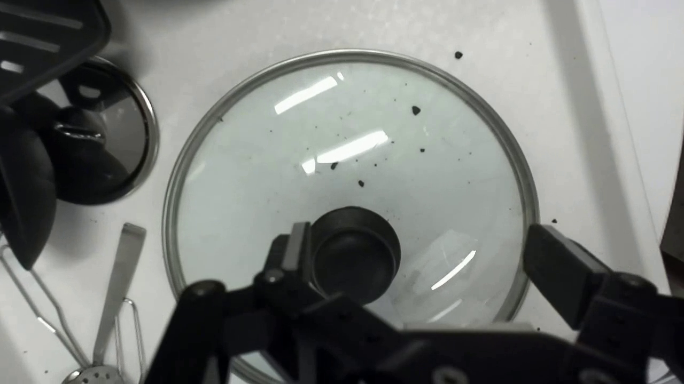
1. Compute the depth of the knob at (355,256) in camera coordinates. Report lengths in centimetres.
22.7
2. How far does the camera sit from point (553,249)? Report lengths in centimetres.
14.0
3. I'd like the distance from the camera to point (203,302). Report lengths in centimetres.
10.1
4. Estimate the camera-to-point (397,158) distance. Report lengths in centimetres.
27.0
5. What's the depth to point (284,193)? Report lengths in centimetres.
27.4
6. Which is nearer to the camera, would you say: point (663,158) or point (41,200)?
point (41,200)
